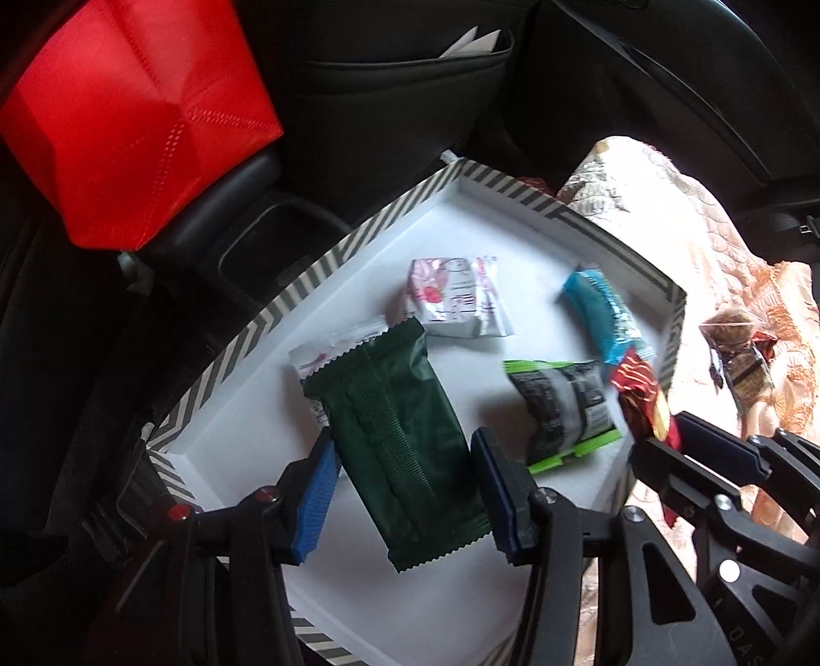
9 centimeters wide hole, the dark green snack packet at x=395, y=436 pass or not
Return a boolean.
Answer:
true
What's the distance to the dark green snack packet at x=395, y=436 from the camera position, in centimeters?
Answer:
About 10.9 centimeters.
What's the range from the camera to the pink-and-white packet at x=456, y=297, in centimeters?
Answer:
Approximately 18.7 centimeters.
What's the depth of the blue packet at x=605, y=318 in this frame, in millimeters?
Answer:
I'd say 175 millimeters.
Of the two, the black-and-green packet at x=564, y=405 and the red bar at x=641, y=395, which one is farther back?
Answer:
That's the black-and-green packet.
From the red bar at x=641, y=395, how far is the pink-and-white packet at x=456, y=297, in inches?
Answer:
4.7 inches or so.
